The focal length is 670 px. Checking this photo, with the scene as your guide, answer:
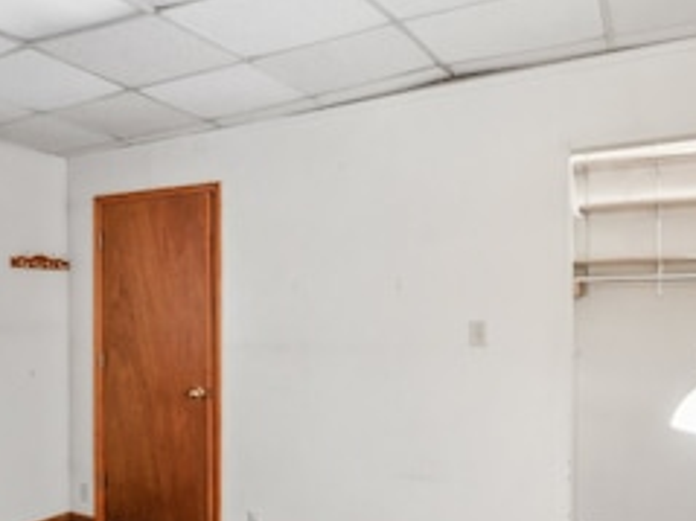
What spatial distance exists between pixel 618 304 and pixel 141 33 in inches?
138

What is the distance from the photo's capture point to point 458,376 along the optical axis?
340 centimetres

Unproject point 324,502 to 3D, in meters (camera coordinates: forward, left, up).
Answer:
(3.60, 0.16, -1.35)

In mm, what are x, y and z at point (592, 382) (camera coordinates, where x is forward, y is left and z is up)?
(4807, -1552, -869)

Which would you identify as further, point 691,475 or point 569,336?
point 691,475

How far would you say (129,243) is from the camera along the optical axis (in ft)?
14.1

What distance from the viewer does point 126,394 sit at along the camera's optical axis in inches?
165

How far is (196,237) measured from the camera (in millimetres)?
4076

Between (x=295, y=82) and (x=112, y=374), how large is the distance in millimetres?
2244

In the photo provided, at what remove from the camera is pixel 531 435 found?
3.22 metres

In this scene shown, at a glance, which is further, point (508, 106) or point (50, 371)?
point (50, 371)

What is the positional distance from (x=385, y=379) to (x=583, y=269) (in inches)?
73.9

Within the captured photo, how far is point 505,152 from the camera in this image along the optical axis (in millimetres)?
3430

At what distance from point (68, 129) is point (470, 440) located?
2.85m

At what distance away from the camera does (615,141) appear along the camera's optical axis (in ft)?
10.7

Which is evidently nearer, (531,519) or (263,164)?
(531,519)

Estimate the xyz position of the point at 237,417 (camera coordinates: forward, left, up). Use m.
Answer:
(3.87, 0.69, -0.96)

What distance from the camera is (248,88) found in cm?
345

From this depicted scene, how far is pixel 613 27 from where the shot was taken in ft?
9.92

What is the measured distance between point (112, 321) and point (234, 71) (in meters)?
1.98

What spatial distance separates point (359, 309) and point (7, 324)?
7.41ft
